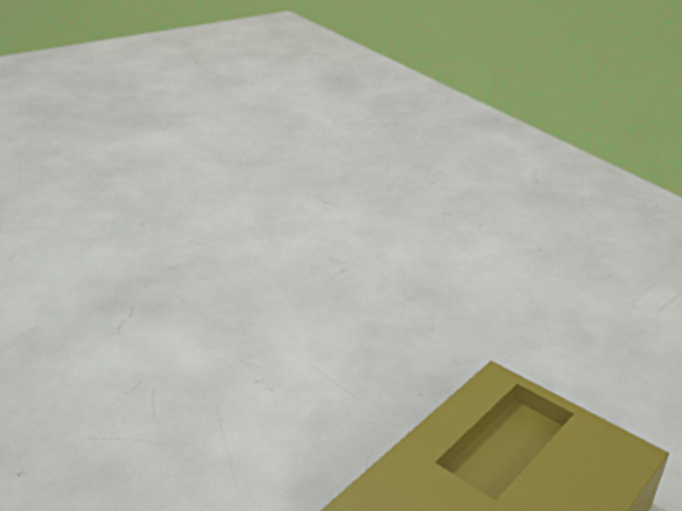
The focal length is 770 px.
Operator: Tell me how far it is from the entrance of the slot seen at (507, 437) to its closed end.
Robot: 1.0 centimeters
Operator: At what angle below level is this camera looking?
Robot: 33 deg
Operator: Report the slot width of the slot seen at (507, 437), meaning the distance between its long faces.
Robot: 2.9 centimeters
